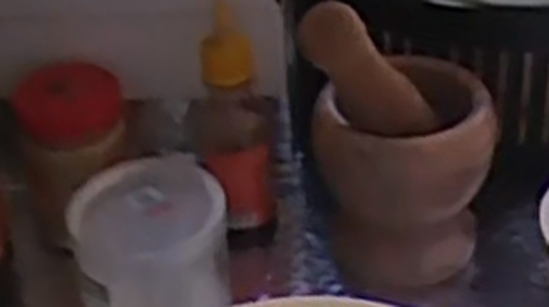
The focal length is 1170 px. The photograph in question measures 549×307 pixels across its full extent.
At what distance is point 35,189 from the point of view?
28.07 inches

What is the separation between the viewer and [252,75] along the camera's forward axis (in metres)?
0.704

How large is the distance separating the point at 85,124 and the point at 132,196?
0.320 ft

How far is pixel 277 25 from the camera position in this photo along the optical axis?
0.702 meters

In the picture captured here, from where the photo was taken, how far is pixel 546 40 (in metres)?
0.683

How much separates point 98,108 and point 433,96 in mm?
201

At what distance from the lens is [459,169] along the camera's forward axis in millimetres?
638

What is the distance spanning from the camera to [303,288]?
2.322 ft

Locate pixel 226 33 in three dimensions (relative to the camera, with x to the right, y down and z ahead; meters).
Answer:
(-0.028, -0.069, 0.675)

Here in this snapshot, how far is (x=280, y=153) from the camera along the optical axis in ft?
2.484

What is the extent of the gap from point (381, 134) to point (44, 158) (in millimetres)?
208

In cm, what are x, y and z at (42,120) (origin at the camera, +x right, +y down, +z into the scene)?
(-13.7, -2.0, 69.0)

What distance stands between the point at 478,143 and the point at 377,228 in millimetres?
75

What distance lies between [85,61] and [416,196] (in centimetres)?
21.3

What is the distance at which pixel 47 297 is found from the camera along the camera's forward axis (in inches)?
28.66

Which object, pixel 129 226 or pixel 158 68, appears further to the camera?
pixel 158 68

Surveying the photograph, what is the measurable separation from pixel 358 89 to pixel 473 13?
0.120m

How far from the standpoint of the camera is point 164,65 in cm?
68.8

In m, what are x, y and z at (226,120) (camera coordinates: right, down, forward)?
(-0.029, -0.020, 0.698)

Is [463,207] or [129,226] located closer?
[129,226]
